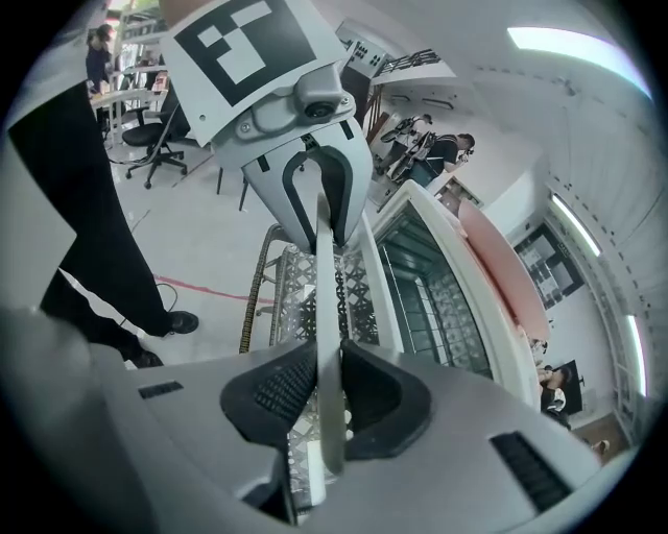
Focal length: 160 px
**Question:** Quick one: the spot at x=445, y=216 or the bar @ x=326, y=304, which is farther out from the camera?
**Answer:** The spot at x=445, y=216

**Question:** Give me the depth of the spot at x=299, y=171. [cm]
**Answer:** Approximately 209.4 cm

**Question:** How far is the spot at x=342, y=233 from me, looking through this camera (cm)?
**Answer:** Approximately 15.1 cm

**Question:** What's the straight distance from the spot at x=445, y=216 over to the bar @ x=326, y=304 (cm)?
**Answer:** Approximately 20.4 cm

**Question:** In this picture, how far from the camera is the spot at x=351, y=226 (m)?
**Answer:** Approximately 0.150 m

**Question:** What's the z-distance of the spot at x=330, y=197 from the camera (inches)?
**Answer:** Approximately 6.2 in

